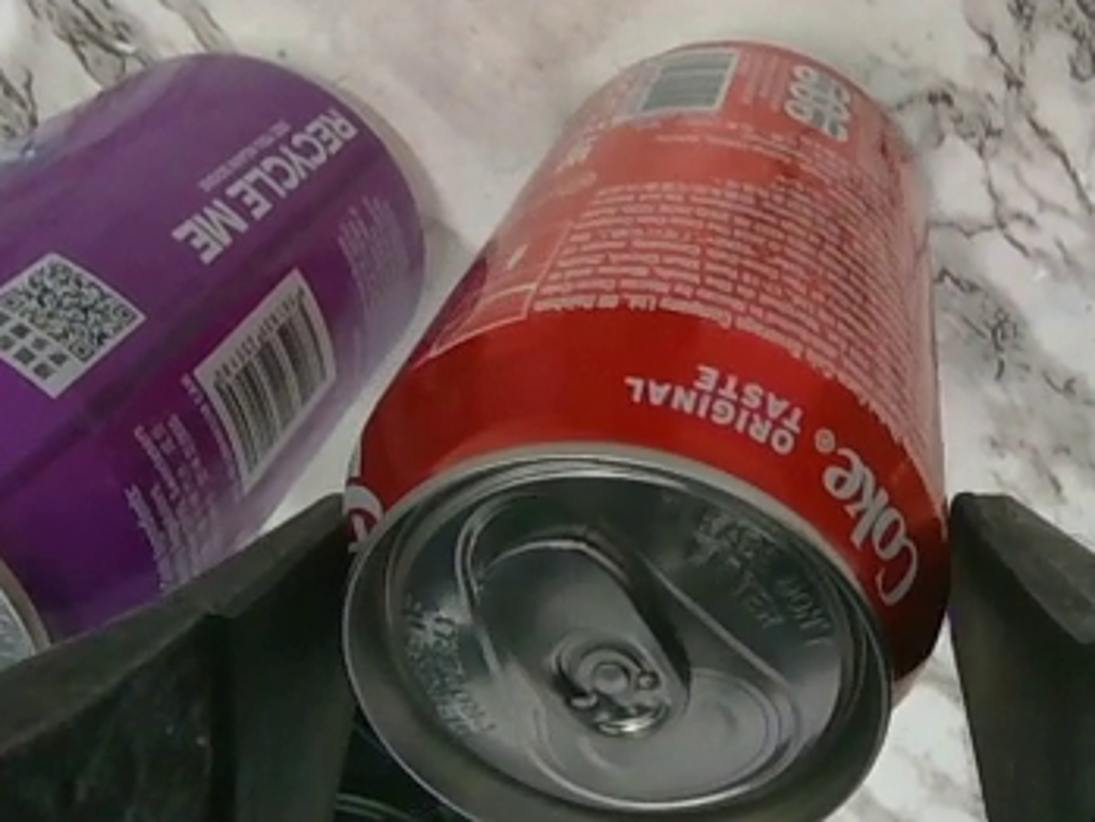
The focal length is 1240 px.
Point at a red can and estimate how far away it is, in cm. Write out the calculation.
Pixel: (654, 581)
Edges: (362, 453), (939, 453)
Size in the image = 939 − 362 = 577 px
Actual size ≈ 6.1 cm
Distance from the camera = focal length × actual size ÷ size in the image = 1240 × 6.1 ÷ 577 = 13.1 cm
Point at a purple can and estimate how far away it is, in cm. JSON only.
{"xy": [17, 403], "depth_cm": 13.1}
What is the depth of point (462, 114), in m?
0.216
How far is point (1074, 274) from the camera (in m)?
0.216
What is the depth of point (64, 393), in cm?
13.5
